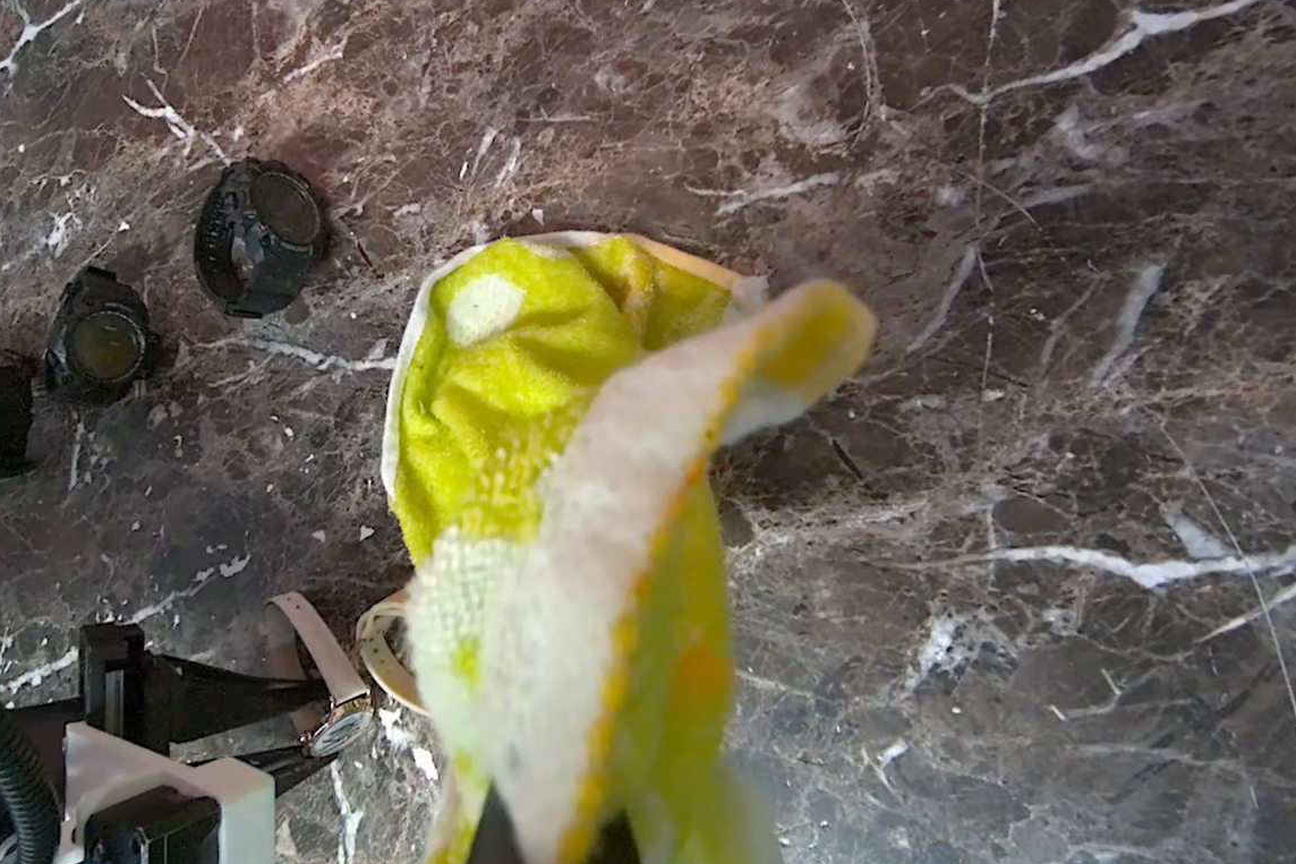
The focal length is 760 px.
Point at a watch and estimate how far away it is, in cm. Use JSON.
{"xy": [261, 224], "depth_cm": 36.5}
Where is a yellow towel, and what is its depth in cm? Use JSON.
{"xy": [586, 729], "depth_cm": 7.4}
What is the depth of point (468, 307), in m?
0.344
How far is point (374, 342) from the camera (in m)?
0.382
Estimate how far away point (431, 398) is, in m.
0.339
